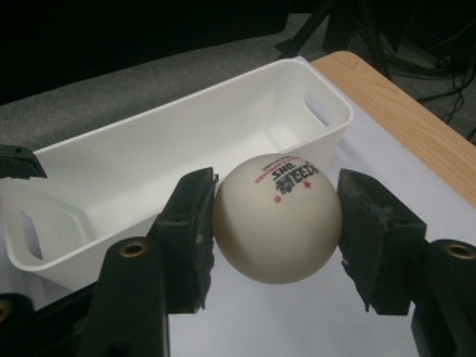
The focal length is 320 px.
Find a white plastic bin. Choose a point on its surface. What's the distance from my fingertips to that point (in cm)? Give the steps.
Where the fingertips would meet: pixel (268, 196), depth ~ 11.2 cm
White plastic bin: pixel (275, 110), depth ~ 36.0 cm
Forward = object depth - fingertip depth = 36.0 - 11.2 = 24.8 cm
Right of the fingertips ~ 2.7 cm
Down from the fingertips ~ -8.1 cm
Total distance = sqrt(forward**2 + right**2 + down**2) = sqrt(24.8**2 + 2.7**2 + (-8.1)**2) = 26.2 cm
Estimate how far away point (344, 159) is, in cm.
36.8
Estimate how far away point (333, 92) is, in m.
0.290
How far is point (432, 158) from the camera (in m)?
0.396
